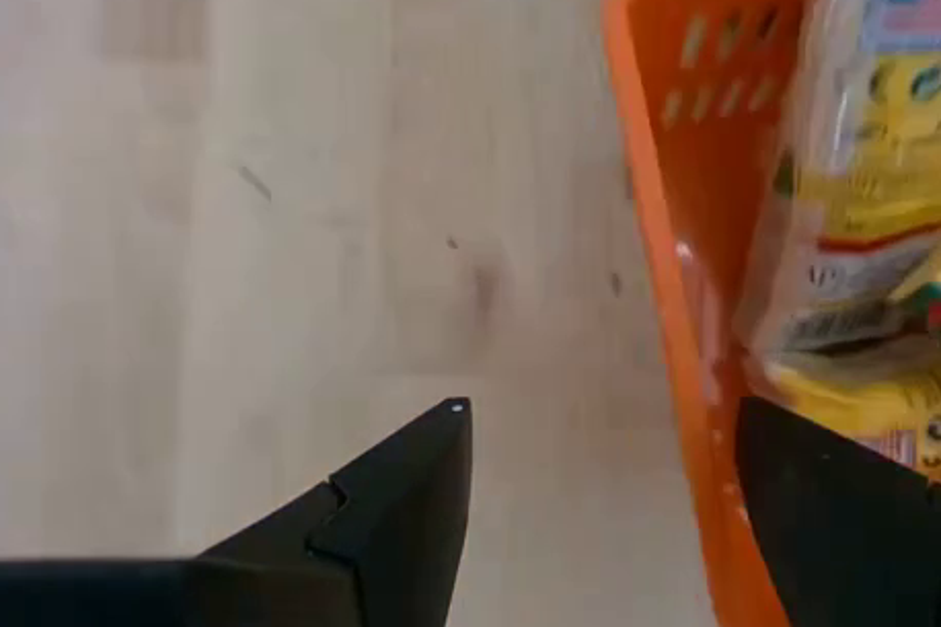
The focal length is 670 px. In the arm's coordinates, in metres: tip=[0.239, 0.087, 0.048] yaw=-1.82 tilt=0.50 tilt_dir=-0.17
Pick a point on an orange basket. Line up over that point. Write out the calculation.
Orange basket: pixel (705, 9)
Going straight down, the gripper lands at: (591, 416)
Gap right in the image ≈ 0.018 m
Gap up in the image ≈ 0.070 m
Image right, in the arm's axes = (cos(yaw), sin(yaw)) = (cos(-1.82), sin(-1.82)) = (-0.247, -0.969)
Image up, in the arm's axes = (-sin(yaw), cos(yaw)) = (0.969, -0.247)
Move = gap right · image right + gap up · image up = 0.018 · (-0.247, -0.969) + 0.070 · (0.969, -0.247) = (0.063, -0.035) m
New position = tip + move = (0.239, 0.087) + (0.063, -0.035) = (0.302, 0.052) m
Length of the move = √(0.063² + (-0.035)²) = 0.072 m
Lined up to begin with (within 0.02 m)? 0.072 ≥ 0.02, so no
